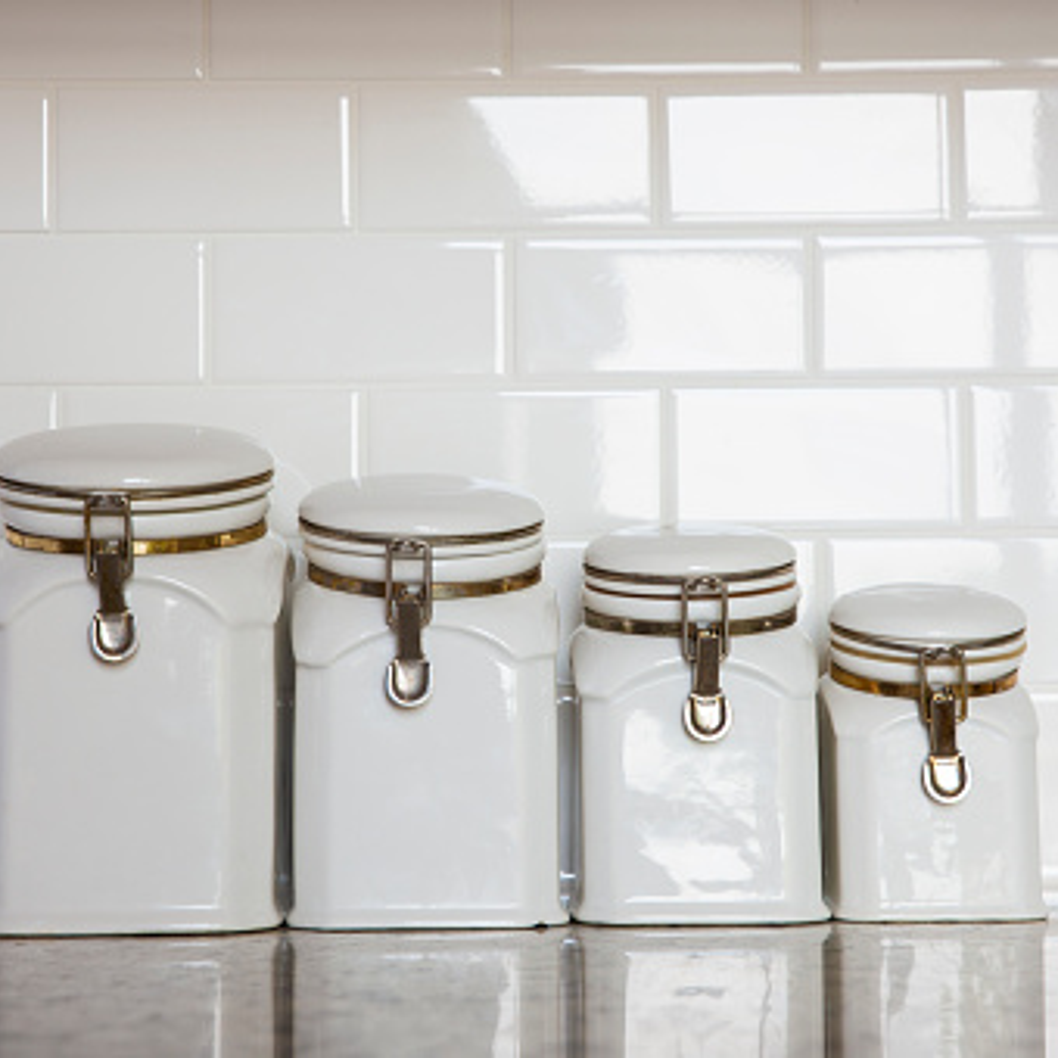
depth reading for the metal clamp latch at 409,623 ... 1.39 meters
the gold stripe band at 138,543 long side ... 0.12 meters
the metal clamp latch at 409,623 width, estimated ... 0.02 meters
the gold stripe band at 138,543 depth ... 1.39 meters
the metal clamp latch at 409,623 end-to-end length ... 0.08 meters
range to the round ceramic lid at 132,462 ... 1.39 meters
